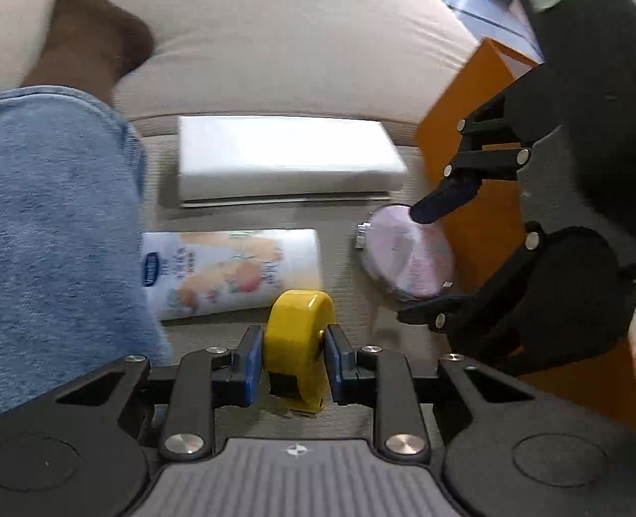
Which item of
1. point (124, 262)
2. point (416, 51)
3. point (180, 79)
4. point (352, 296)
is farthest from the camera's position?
point (416, 51)

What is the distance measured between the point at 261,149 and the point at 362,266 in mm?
98

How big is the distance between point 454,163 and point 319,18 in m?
0.299

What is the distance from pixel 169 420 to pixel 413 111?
1.131 ft

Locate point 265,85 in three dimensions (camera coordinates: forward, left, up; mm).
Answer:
(296, 43, 147)

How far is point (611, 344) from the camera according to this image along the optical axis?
3.61 inches

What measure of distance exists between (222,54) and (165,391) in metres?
0.313

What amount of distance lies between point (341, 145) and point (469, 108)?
0.331 ft

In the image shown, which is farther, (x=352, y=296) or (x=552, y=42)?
(x=352, y=296)

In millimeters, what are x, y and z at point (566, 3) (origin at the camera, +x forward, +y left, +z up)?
(76, -77, 76)

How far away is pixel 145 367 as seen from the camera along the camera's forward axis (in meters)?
0.088

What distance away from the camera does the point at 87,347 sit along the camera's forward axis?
10.5cm

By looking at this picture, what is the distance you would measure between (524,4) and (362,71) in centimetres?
27.3

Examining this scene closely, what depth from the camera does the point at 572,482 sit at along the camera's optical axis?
0.044 m

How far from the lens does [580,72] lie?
7.6 cm

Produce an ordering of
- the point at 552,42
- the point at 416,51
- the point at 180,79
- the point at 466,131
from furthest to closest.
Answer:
1. the point at 416,51
2. the point at 180,79
3. the point at 466,131
4. the point at 552,42

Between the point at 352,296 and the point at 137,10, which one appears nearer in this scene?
the point at 352,296

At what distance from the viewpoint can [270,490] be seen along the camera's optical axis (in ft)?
0.162

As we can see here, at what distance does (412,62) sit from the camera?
1.265ft

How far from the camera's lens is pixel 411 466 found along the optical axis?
56mm

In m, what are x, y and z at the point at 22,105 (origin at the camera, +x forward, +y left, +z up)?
(0.144, 0.158, 0.082)

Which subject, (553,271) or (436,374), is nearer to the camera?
(436,374)

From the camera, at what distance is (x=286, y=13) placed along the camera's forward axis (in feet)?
1.193
